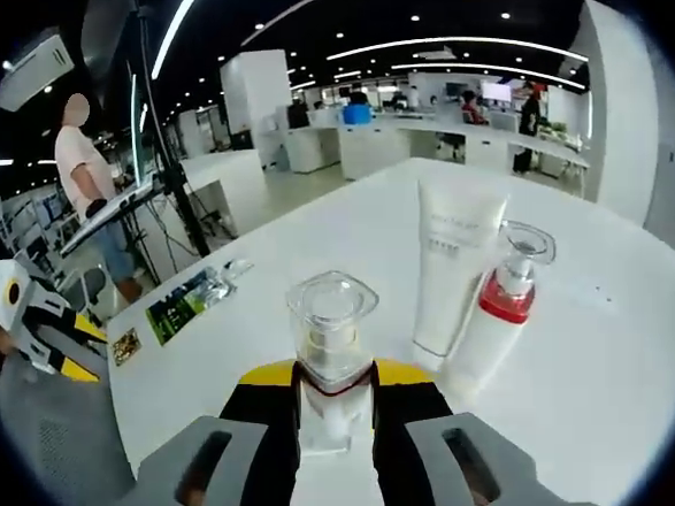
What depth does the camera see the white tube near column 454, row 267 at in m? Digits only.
0.15
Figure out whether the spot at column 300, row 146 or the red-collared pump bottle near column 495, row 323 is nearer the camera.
red-collared pump bottle near column 495, row 323
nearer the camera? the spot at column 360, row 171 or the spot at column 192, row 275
spot at column 192, row 275
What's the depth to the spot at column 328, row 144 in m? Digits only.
3.59
